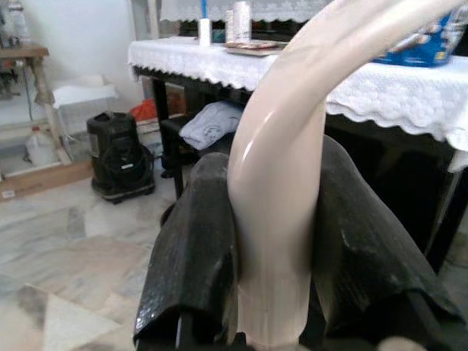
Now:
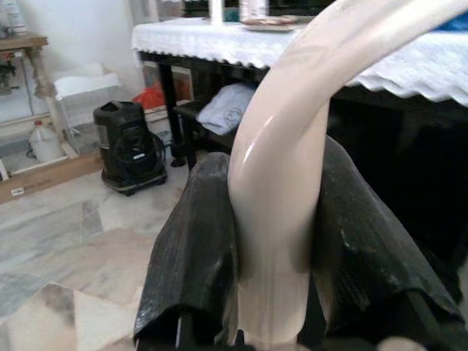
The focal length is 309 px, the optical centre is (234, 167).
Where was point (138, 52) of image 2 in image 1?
[133, 67]
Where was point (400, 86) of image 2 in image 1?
[357, 113]
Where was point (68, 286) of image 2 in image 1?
[44, 289]
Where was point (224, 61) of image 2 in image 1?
[207, 80]
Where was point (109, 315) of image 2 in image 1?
[79, 320]
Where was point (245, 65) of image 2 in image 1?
[225, 85]
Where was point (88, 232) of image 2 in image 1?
[71, 237]
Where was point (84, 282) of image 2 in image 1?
[60, 286]
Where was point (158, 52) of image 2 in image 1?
[150, 68]
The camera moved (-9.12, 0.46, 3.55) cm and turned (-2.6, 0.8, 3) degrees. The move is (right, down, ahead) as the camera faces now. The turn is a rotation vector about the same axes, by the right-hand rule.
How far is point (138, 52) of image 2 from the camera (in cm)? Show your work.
Match in image 1: (133, 67)
Lens distortion: small
Corrected for the turn = (133, 67) rotated by (2.6, -0.8, -3) degrees = (121, 56)
Parallax in x = 121 − 138 = -17 px
Pixels from centre = 121 − 234 = -113 px
Depth = (focal length × move right − pixels from centre × move ahead) ÷ parallax = (309 × (-9.12) − (-113) × 3.55) ÷ (-17) = (-2818.08 − (-401.15)) ÷ (-17) = -2416.93 ÷ (-17) = 142.2 cm
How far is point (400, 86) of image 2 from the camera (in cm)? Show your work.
Match in image 1: (357, 113)
Lens distortion: small
Corrected for the turn = (357, 113) rotated by (2.6, -0.8, -3) degrees = (350, 92)
Parallax in x = 350 − 400 = -50 px
Pixels from centre = 350 − 234 = 116 px
Depth = (focal length × move right − pixels from centre × move ahead) ÷ parallax = (309 × (-9.12) − 116 × 3.55) ÷ (-50) = (-2818.08 − 411.8) ÷ (-50) = -3229.88 ÷ (-50) = 64.6 cm
